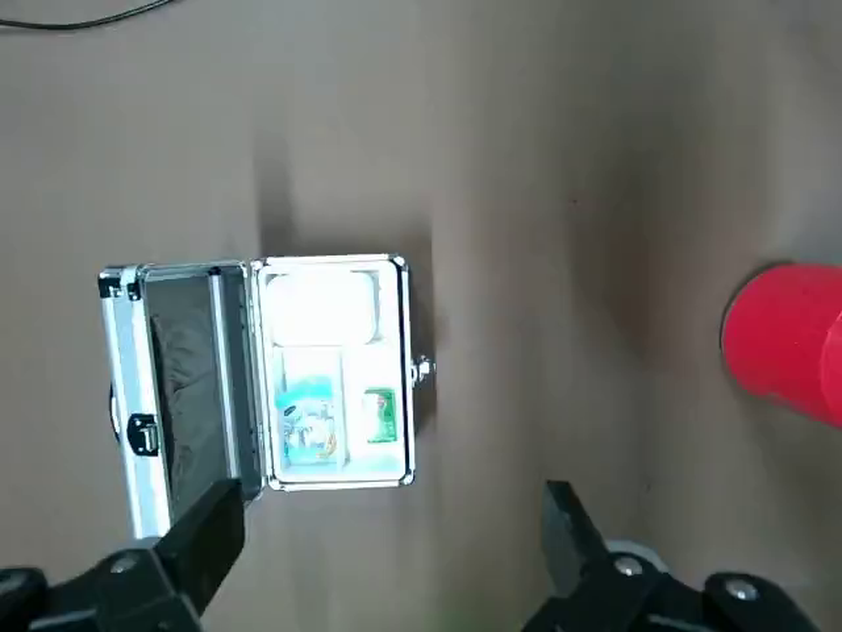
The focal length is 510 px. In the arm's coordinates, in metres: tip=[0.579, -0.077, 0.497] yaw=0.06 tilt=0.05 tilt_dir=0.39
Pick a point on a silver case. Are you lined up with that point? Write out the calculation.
Silver case: at (336, 375)
Where the gripper would land: (402, 331)
Offset right in the picture ≈ -0.074 m
Offset up in the picture ≈ -0.051 m
Picture right, in the arm's axes = (cos(yaw), sin(yaw)) = (cos(0.06), sin(0.06)) = (0.998, 0.060)
Picture up, in the arm's axes = (-sin(yaw), cos(yaw)) = (-0.060, 0.998)
Move = offset right × picture right + offset up × picture up = -0.074 × (0.998, 0.060) + (-0.051) × (-0.060, 0.998) = (-0.071, -0.055) m
Target = tip + move = (0.579, -0.077) + (-0.071, -0.055) = (0.508, -0.132) m
Length of the move = √((-0.071)² + (-0.055)²) = 0.090 m
Lined up (within 0.02 m)? 0.090 ≥ 0.02, so no
